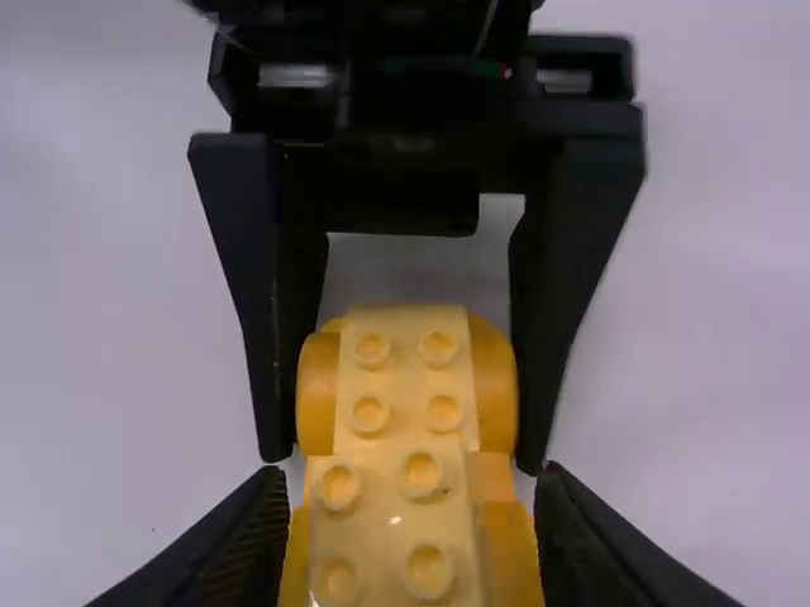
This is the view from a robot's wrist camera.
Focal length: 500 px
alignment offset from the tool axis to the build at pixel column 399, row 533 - left 0.2 cm / down 0.6 cm
